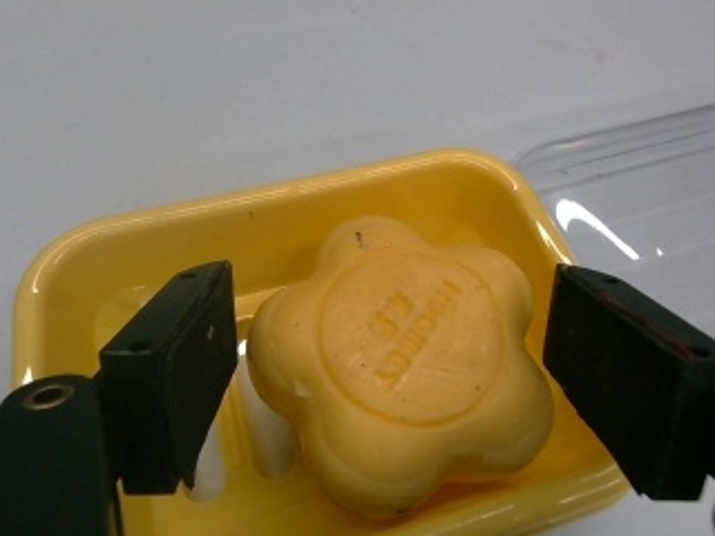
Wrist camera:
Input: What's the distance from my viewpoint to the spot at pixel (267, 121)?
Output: roughly 7.2 inches
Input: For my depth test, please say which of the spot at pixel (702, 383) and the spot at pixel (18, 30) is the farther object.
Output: the spot at pixel (18, 30)
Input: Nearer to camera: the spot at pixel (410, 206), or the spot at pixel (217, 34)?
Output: the spot at pixel (410, 206)
